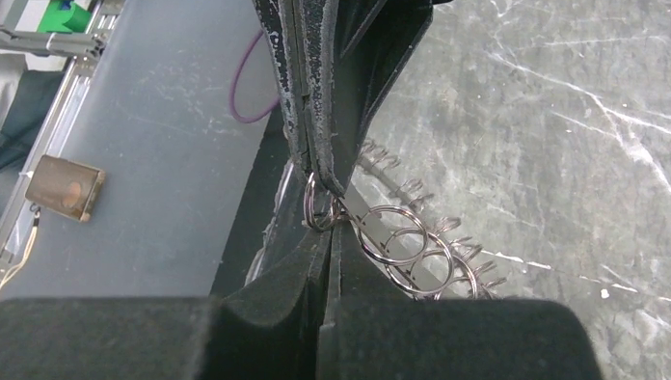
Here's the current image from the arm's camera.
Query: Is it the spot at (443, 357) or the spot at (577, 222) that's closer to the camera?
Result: spot at (443, 357)
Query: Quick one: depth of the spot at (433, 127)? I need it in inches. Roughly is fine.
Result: 17
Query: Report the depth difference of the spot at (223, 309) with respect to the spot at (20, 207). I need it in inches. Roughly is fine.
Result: -26
